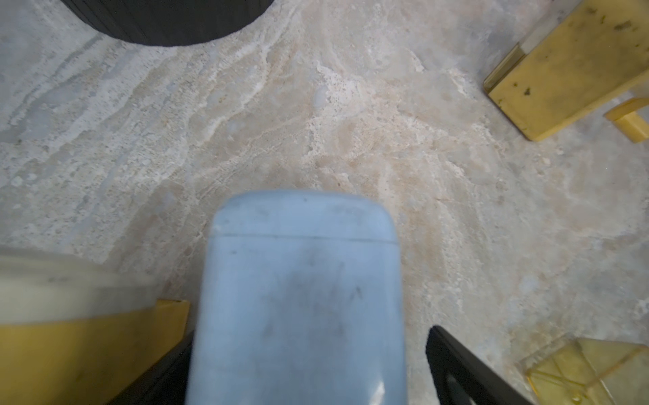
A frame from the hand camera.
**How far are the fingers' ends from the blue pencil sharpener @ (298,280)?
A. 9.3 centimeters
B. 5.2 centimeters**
B. 5.2 centimeters

